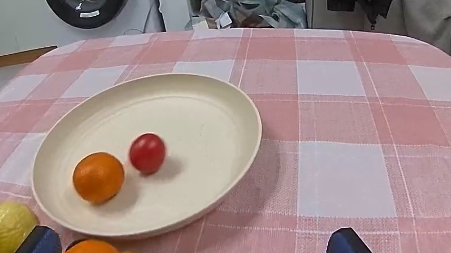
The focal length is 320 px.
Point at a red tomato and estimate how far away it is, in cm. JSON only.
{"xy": [148, 150], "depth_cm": 24.2}
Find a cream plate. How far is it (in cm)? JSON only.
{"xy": [206, 121], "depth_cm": 29.5}
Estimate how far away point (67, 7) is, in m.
1.337
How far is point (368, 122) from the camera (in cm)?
26.3
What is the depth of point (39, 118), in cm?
36.8
